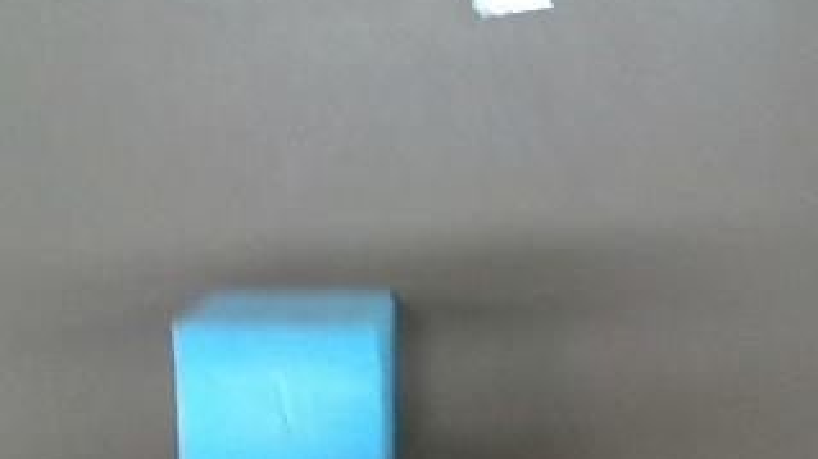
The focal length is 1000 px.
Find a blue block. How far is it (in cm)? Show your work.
Location: (283, 370)
Endpoints: (178, 410), (393, 410)
Apparent size = 393 - 178 = 215 px
Physical size ~ 6.0 cm
Depth = focal length * physical size / apparent size = 1000 * 6.0 / 215 = 27.9 cm
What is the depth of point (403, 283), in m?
0.342
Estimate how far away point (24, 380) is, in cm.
35.3
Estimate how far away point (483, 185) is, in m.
0.335
